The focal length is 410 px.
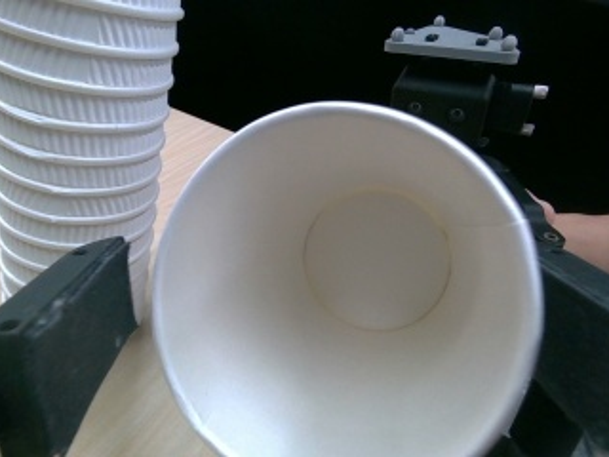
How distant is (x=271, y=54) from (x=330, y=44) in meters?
0.121

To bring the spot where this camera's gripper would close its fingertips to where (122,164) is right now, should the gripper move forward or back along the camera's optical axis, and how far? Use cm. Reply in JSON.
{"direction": "forward", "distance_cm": 6.0}

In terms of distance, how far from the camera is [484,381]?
0.082m

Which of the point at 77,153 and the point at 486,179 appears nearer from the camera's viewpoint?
the point at 486,179

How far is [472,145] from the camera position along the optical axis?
19.8 cm

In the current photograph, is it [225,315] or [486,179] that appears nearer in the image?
[486,179]

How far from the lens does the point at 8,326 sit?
0.190 feet

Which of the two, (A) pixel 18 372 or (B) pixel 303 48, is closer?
(A) pixel 18 372

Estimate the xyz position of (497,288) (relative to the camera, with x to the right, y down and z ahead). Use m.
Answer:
(0.034, 0.011, 0.076)

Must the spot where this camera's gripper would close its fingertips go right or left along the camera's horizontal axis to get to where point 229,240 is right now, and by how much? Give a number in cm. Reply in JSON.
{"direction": "left", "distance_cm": 1.9}

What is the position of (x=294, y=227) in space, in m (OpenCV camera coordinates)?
(-0.003, 0.000, 0.115)

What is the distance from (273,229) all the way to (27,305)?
0.061 meters

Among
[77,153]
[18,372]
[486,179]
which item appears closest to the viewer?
[18,372]

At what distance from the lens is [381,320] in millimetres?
123

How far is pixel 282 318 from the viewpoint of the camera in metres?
0.115

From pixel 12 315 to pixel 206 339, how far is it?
46 millimetres

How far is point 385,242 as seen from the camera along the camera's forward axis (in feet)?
0.382

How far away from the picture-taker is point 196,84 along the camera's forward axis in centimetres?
89.0

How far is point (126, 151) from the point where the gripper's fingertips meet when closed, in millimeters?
106

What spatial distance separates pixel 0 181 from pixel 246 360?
0.147 meters

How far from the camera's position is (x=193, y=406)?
8.9 centimetres

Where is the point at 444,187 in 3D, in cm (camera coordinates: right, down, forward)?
(3.0, -0.9, 9.1)

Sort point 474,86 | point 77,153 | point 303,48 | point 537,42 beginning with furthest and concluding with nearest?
point 303,48 > point 537,42 > point 474,86 > point 77,153

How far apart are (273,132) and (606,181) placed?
824 mm

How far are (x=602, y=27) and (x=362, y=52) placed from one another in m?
0.357

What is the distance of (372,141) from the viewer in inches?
3.53

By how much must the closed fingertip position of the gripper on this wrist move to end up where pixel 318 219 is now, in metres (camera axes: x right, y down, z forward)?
(0.004, -0.010, 0.003)
